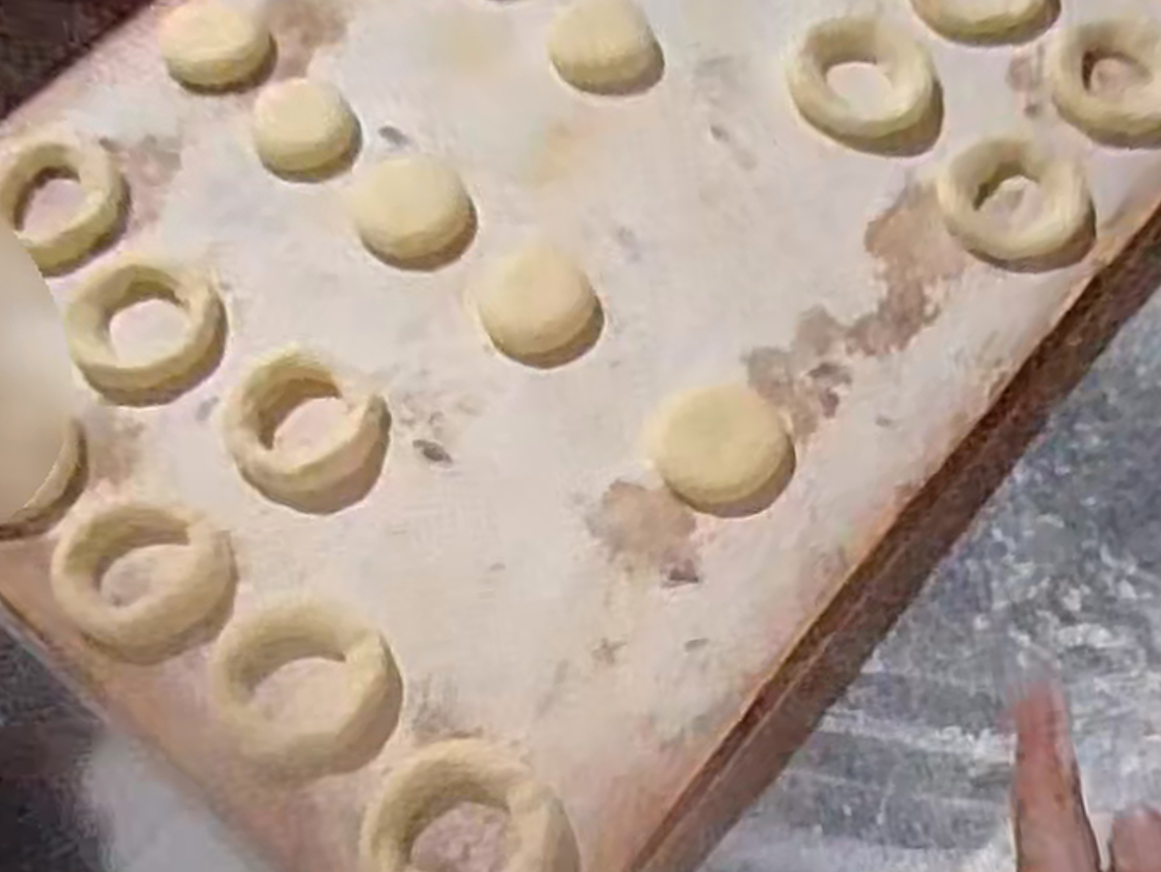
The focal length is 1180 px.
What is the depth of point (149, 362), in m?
0.473
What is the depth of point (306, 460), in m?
0.448
